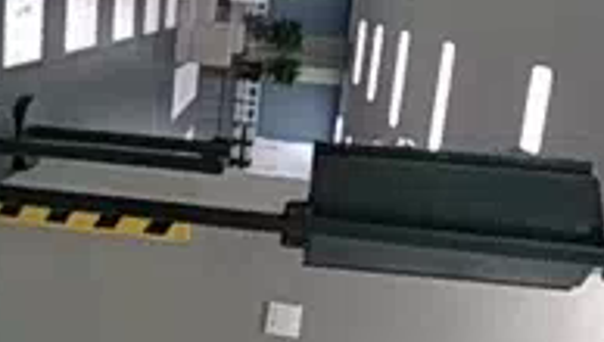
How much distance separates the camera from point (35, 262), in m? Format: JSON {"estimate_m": 2.43}
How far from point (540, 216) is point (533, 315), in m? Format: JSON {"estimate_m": 0.94}
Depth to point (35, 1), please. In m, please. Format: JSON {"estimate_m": 2.65}
